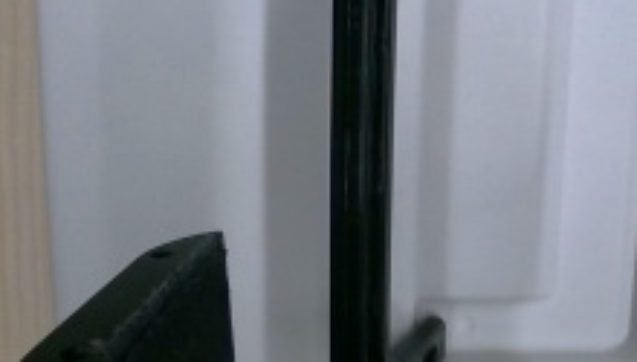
- How far is the spot at pixel x=626, y=157 from me, looking through this camera in centimetres? A rough figure will do. Digits only.
= 14
- In terms of depth, which comes first from the camera: the spot at pixel x=152, y=331 or the spot at pixel x=256, y=334?
= spot at pixel x=152, y=331
- how about the spot at pixel x=516, y=207, is it farther than 7 centimeters from the camera
= yes
- Depth of the spot at pixel x=473, y=296 from the viewer in centimetres? A rough figure will do. Digits only.
= 15
- Taking depth into account, what's the distance between the spot at pixel x=516, y=207 and the spot at pixel x=152, y=331 in centimetres? A rough figure will do. Digits only.
= 10
- What is the direct line distance between the spot at pixel x=256, y=334 and the spot at pixel x=473, y=296 in centimetres? A rough figure will do. Digits only.
= 5
- What distance is the spot at pixel x=563, y=296 from the camera at in centimetres? A rough figure will do. Digits only.
= 15
